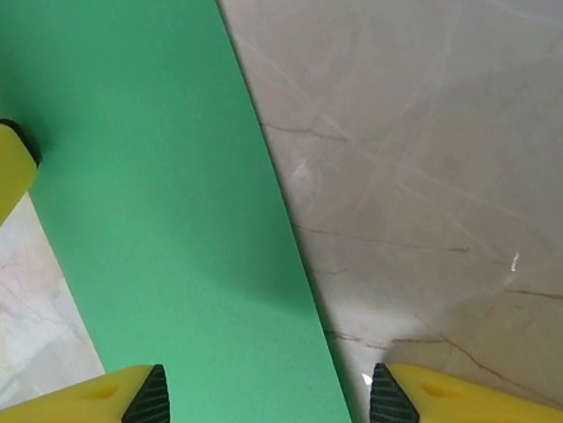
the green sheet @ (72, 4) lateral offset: 4.1 cm left
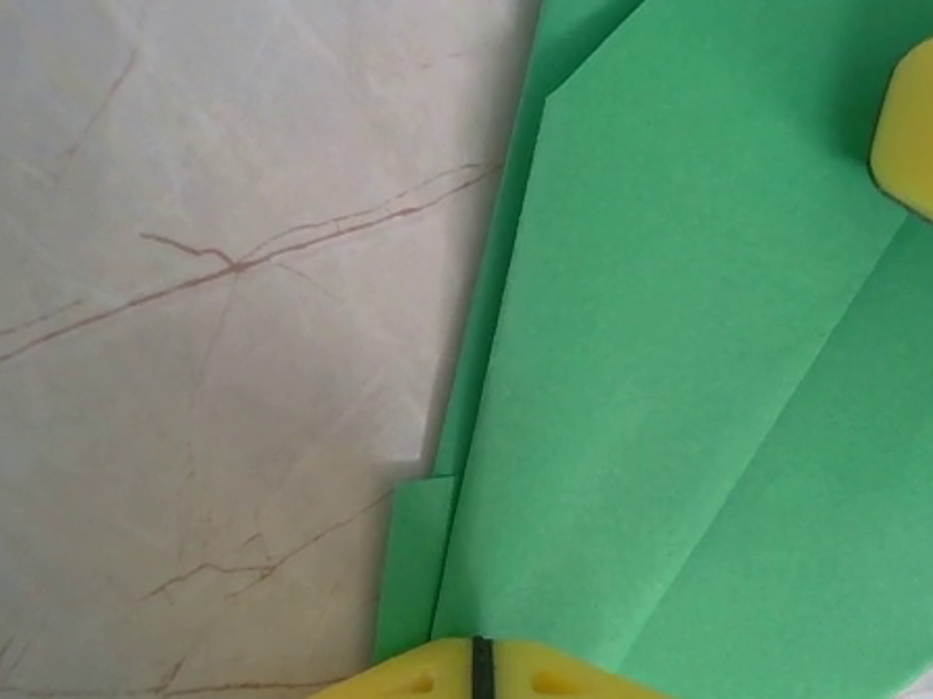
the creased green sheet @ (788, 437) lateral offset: 4.1 cm right
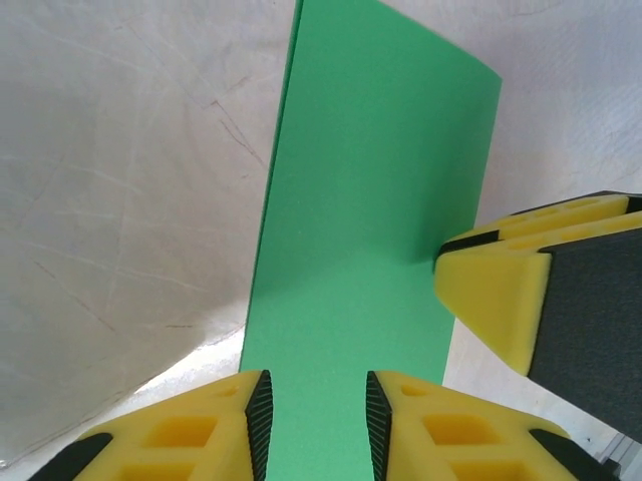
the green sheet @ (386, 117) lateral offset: 2.2 cm right
